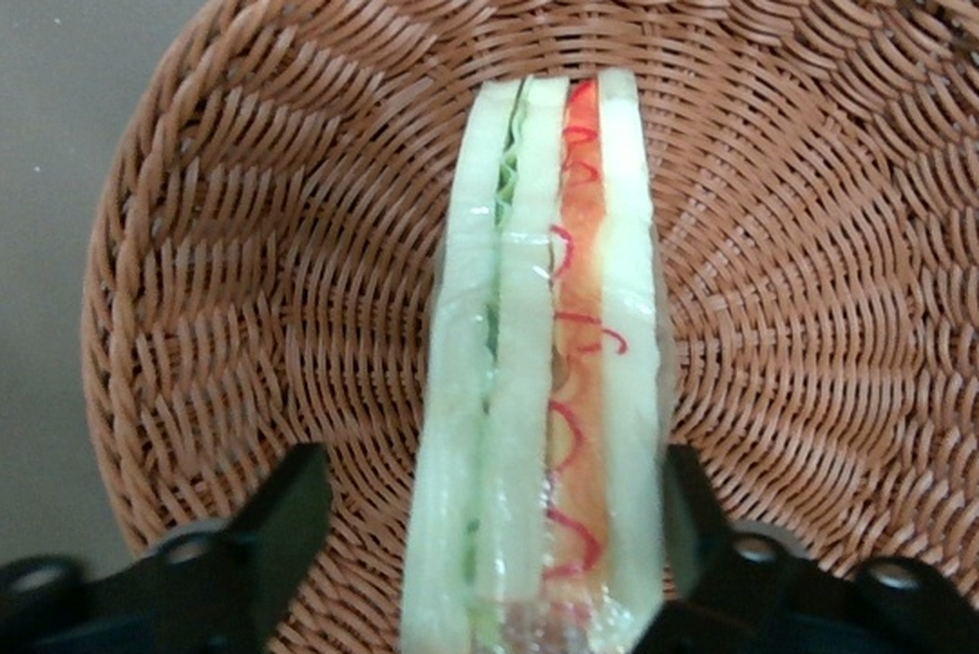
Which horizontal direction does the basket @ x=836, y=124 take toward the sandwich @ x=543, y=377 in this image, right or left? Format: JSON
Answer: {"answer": "left"}
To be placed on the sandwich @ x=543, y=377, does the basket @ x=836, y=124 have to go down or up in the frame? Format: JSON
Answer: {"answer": "down"}
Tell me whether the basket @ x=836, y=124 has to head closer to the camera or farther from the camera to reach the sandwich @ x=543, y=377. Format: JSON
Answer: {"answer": "closer"}
